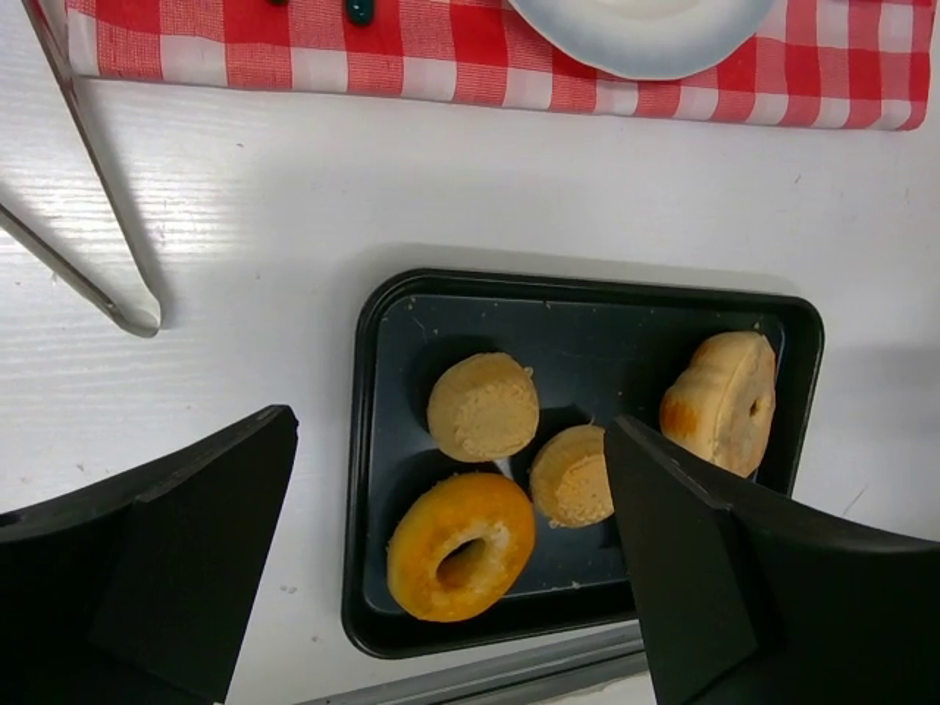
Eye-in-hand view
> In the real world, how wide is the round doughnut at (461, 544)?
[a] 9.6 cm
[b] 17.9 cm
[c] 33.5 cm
a
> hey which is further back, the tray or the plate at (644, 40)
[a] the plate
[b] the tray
b
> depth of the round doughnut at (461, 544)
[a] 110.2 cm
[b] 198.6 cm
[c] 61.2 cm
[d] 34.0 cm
d
